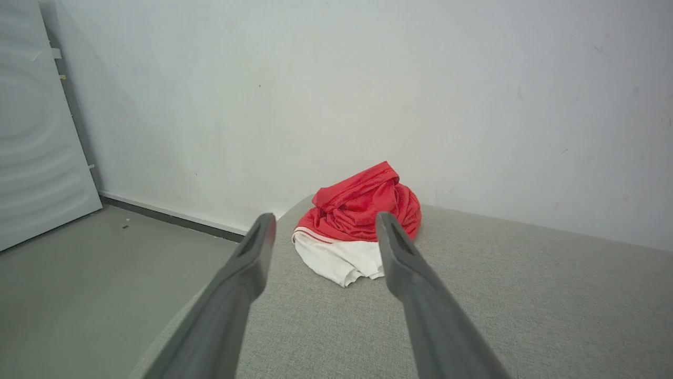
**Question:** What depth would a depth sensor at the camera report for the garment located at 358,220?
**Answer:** 35.7 cm or so.

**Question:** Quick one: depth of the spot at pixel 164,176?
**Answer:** Somewhere near 103.9 cm.

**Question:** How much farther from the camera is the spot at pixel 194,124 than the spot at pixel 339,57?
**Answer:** 24.4 cm more distance.

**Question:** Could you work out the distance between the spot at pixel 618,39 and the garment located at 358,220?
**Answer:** 58.7 cm

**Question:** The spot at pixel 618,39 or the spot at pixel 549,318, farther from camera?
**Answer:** The more distant is the spot at pixel 618,39.

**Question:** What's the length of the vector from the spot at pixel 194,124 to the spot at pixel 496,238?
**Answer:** My estimate is 91.5 cm.

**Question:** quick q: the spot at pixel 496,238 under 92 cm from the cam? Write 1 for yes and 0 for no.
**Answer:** 1

